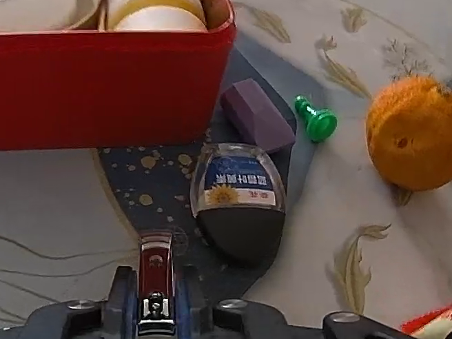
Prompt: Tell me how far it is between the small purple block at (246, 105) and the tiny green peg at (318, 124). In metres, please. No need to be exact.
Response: It comes to 0.04 m.

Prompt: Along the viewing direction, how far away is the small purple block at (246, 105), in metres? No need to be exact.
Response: Roughly 0.23 m from the viewpoint.

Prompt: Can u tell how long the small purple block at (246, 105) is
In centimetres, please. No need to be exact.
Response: It comes to about 4 cm.

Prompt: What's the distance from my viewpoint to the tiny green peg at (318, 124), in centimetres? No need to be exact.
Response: It's roughly 24 cm from the lens.

